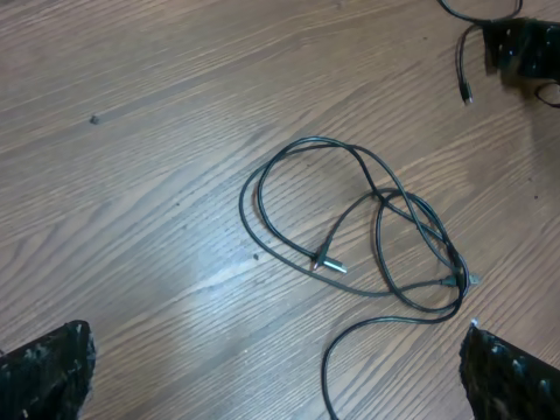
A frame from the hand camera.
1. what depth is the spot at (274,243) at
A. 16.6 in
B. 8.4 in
A
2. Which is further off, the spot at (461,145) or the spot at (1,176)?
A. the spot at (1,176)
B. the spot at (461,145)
B
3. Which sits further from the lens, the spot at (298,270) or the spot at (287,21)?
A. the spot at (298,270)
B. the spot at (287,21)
B
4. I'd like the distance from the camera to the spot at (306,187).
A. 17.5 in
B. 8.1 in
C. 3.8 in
A
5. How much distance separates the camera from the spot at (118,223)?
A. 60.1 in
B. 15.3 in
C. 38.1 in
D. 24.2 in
B
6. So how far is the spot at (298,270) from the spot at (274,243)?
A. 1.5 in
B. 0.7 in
A
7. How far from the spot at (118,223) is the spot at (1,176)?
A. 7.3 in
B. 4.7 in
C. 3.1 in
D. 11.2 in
B
